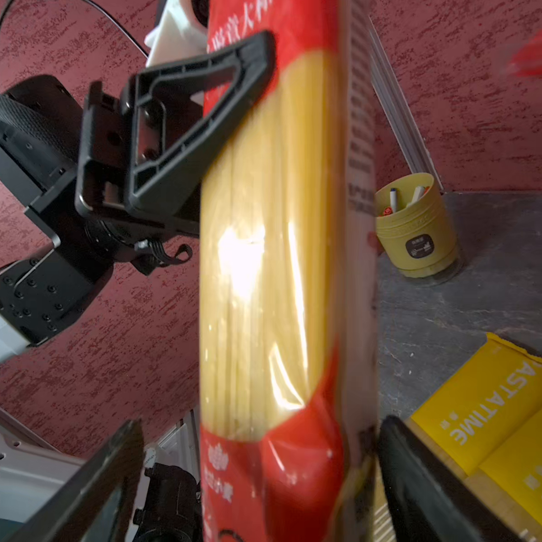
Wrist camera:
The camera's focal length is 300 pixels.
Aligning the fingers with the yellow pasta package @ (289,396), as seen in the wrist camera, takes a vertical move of 2cm up.
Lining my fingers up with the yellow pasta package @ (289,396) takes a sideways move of 1cm to the right.
